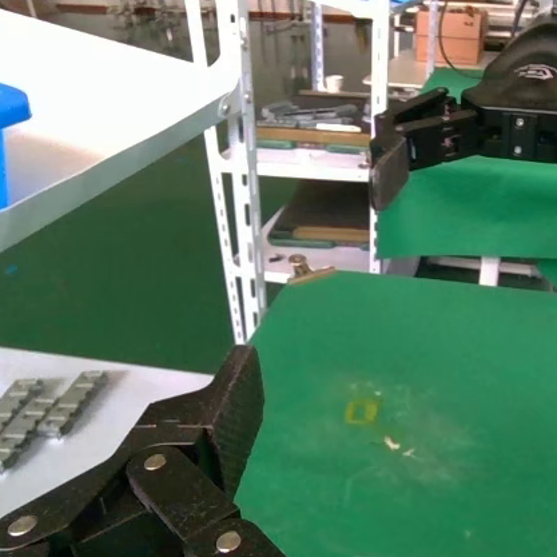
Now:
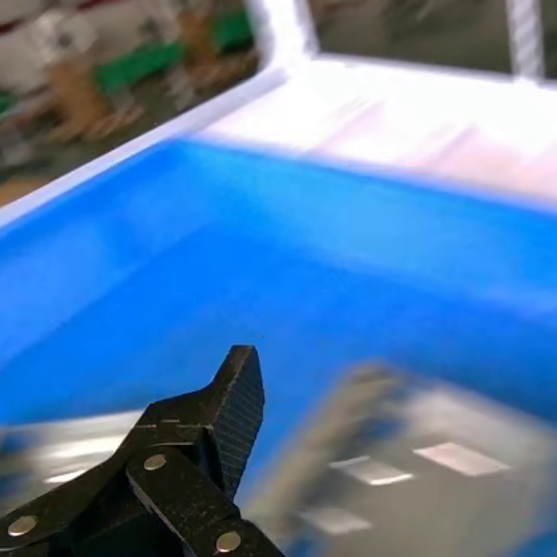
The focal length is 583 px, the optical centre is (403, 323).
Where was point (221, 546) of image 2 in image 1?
on the gripper
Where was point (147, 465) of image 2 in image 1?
on the gripper
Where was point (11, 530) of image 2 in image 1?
on the gripper
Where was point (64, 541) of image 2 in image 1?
on the gripper
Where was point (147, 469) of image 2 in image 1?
on the gripper
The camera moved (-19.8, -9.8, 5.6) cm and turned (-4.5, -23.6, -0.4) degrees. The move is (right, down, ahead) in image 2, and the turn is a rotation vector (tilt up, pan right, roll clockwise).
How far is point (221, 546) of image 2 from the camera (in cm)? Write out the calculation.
Match in image 1: it moves with the camera, so can't triangulate
Estimated depth ~ 8.7 cm
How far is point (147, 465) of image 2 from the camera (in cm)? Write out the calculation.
Match in image 1: it moves with the camera, so can't triangulate
Estimated depth ~ 10.6 cm
